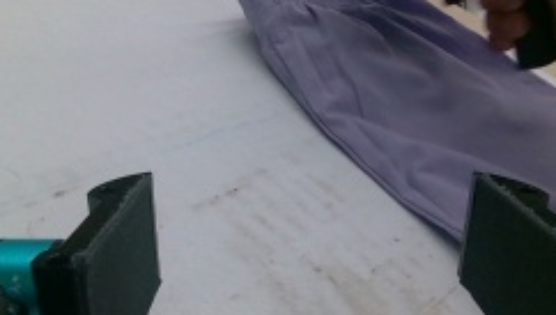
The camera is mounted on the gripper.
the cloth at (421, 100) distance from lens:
0.325 m
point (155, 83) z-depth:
0.287 m
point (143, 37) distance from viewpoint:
0.325 m
